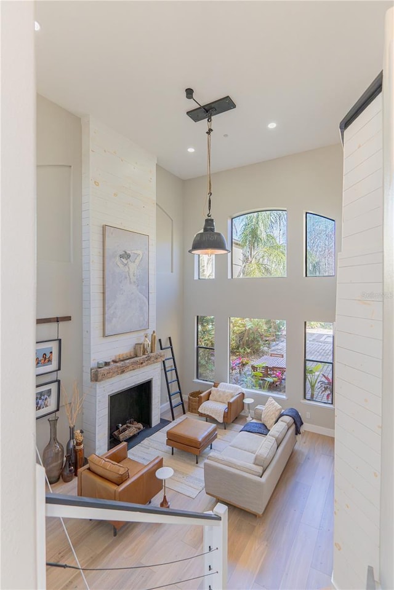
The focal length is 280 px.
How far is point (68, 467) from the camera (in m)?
3.949
